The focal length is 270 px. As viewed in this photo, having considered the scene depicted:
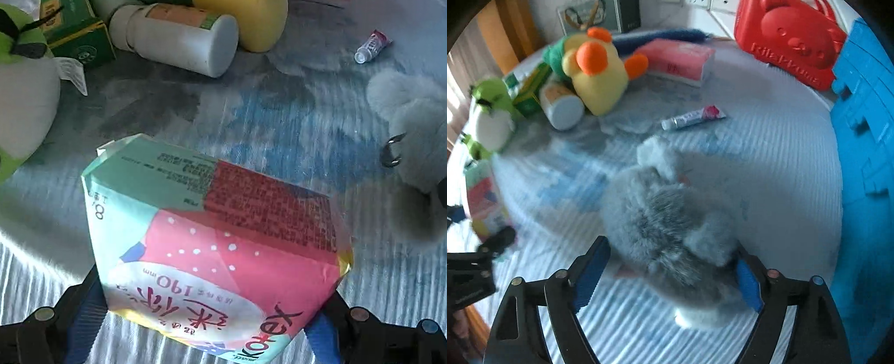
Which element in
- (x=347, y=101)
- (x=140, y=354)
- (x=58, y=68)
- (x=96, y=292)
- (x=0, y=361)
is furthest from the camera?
(x=347, y=101)

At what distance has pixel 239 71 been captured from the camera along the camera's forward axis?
0.209 metres

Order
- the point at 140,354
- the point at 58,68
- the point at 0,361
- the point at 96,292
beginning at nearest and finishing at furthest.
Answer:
1. the point at 0,361
2. the point at 96,292
3. the point at 140,354
4. the point at 58,68

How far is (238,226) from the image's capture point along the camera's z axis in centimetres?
7.2

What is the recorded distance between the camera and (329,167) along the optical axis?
0.577 feet

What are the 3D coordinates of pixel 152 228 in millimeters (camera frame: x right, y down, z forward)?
(-19, 13, 71)

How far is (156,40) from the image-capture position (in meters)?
0.171

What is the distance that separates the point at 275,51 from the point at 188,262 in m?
0.210

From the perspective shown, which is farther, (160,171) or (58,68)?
(58,68)

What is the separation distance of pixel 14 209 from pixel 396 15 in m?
0.496

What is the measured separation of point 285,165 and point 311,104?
5.9 cm

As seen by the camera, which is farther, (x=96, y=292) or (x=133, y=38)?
(x=133, y=38)

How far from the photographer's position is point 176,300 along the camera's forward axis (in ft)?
0.273

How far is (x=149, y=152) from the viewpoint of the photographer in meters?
0.089

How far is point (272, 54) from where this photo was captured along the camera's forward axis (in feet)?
0.713

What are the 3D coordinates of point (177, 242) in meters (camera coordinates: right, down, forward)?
(-0.012, 0.017, 0.071)

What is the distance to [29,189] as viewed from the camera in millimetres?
170

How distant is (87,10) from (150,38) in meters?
0.076

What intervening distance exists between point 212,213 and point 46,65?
16.6cm

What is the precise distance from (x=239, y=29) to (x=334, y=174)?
133 mm

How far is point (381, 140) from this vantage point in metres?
0.186

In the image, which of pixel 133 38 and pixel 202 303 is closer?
pixel 202 303

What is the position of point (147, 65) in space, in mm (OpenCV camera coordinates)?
(-65, -102, 213)
